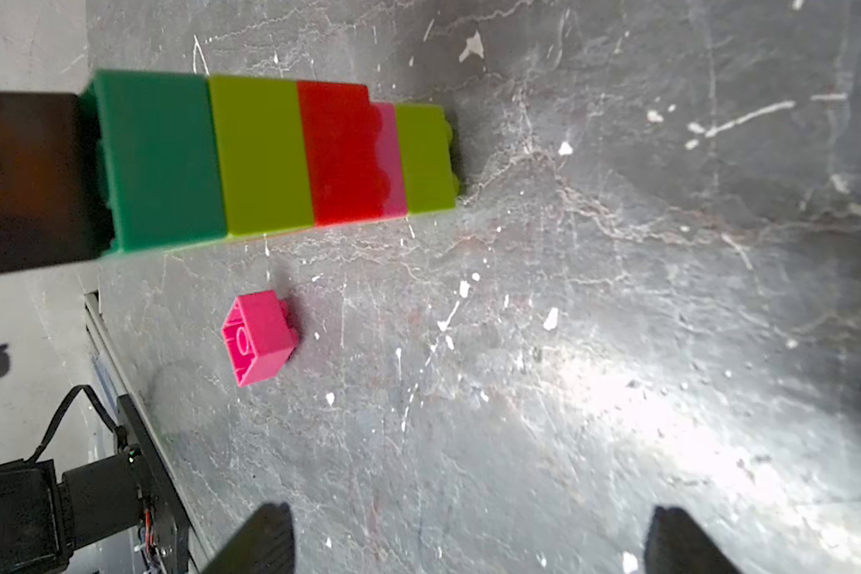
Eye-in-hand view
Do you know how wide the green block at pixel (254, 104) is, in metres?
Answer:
0.019 metres.
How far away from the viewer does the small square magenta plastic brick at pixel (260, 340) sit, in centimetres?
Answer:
26.4 centimetres.
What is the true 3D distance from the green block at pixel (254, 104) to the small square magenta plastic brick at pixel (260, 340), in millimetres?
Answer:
172 millimetres.
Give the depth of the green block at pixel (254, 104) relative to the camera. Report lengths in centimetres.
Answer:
12.1 centimetres.
